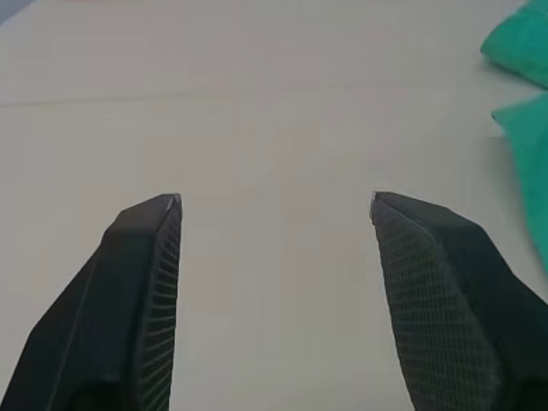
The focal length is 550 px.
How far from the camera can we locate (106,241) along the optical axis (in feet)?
0.249

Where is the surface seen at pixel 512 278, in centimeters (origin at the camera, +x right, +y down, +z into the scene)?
(2.9, 0.9, 7.1)

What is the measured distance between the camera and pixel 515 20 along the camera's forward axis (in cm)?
31.1

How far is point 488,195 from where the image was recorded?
0.713 feet

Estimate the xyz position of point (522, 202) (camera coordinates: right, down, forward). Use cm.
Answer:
(9.2, -0.2, 21.1)

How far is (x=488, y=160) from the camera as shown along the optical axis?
23.5 centimetres

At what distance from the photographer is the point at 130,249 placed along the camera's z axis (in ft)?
0.242

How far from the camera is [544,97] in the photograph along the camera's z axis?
23.3 centimetres

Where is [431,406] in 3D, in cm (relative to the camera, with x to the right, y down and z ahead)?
(2.1, 2.7, 7.9)

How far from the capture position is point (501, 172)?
0.228 m

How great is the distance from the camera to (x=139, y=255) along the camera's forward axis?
7.3 centimetres

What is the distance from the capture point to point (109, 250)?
7.4 centimetres
